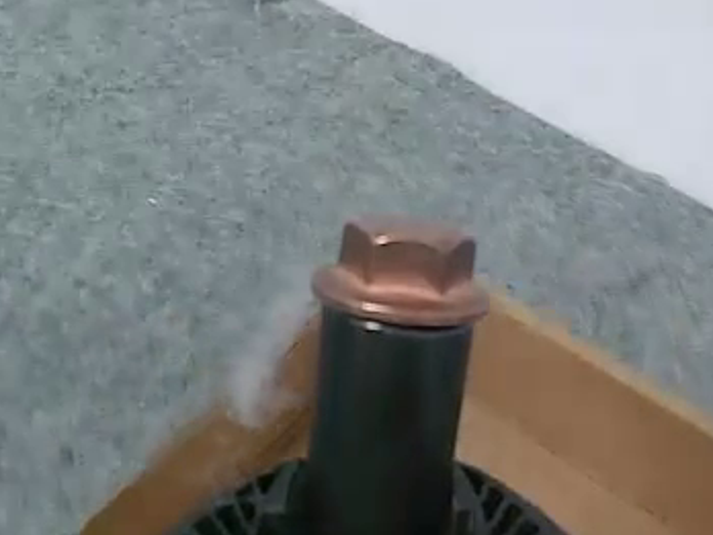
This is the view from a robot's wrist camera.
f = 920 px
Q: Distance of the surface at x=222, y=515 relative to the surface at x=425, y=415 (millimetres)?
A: About 26mm, straight-line.
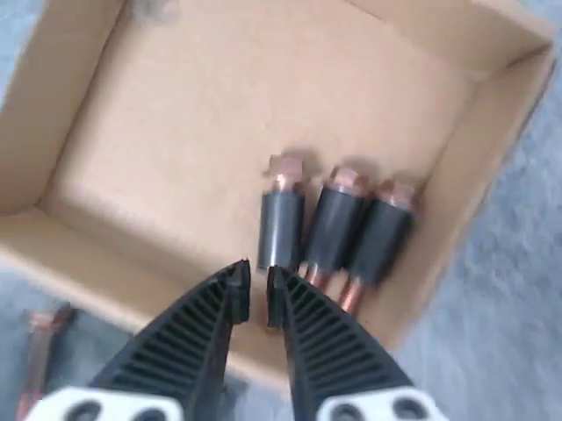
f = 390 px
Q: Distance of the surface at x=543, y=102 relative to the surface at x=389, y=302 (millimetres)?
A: About 108mm, straight-line.
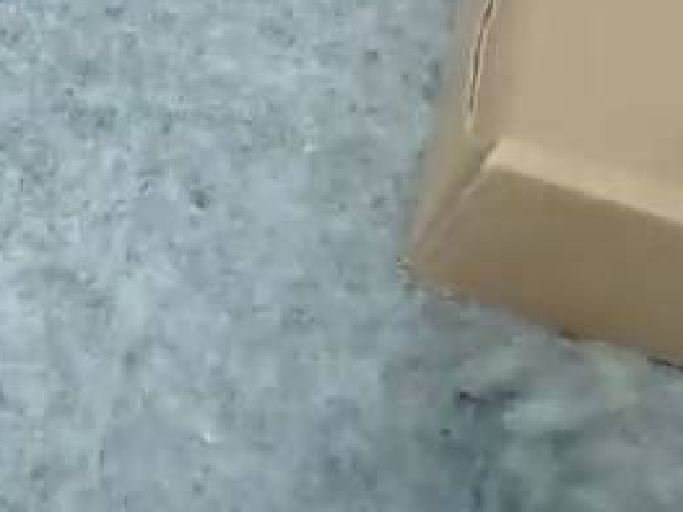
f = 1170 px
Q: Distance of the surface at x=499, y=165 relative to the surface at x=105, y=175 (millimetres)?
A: About 72mm, straight-line.
